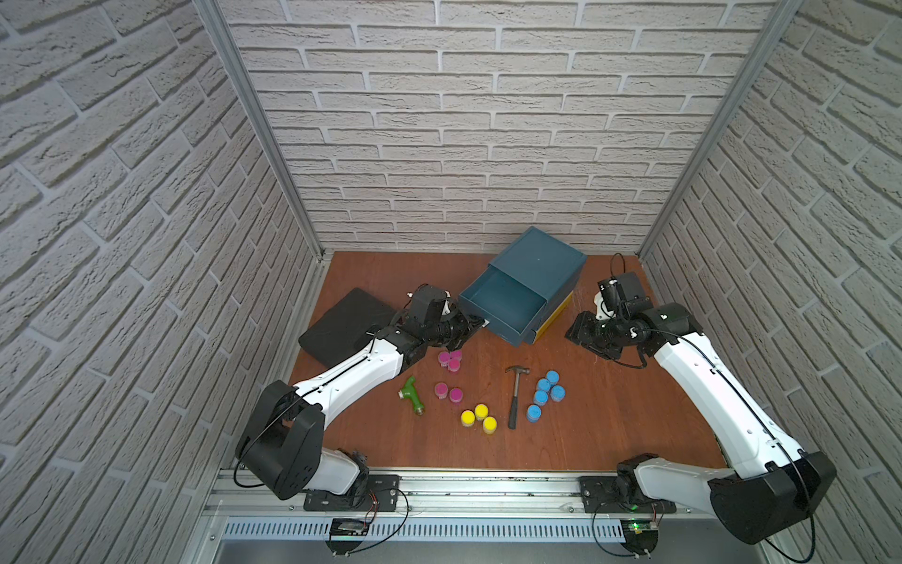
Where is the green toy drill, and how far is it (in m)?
(409, 392), 0.888 m
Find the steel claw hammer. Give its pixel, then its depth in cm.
(517, 370), 93.4 cm
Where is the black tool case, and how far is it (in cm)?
(337, 313), 101.3 cm
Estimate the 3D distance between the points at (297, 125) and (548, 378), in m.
0.952
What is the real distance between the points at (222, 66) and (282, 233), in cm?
42.8
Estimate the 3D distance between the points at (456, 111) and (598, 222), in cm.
61.0
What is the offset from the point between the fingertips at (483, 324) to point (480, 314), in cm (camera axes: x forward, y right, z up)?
-0.4, -0.8, 2.3
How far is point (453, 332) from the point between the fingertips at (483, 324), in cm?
12.0
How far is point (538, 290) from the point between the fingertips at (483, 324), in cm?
15.9
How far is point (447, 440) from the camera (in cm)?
83.4
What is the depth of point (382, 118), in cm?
90.2
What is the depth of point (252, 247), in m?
0.882
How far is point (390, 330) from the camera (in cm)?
63.3
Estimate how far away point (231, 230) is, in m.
0.799
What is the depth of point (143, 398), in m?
0.585
